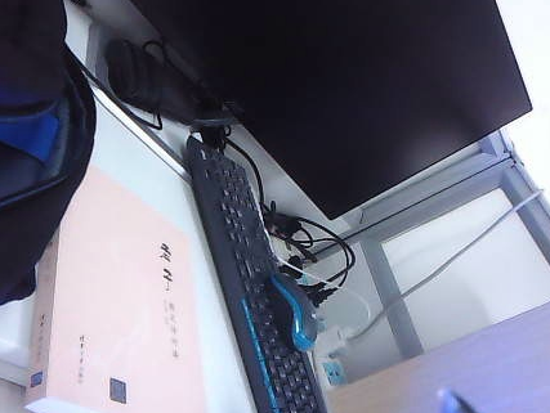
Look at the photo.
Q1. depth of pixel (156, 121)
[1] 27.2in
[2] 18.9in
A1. 1

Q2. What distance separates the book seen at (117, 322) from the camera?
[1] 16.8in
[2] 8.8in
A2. 1

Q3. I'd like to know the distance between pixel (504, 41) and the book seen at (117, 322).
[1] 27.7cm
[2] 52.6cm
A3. 2

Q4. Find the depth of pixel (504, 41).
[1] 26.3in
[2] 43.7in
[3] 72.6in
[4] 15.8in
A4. 1

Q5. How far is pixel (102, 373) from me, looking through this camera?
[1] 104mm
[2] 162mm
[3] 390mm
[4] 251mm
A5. 3

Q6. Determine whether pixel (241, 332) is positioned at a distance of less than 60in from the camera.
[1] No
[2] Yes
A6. 2

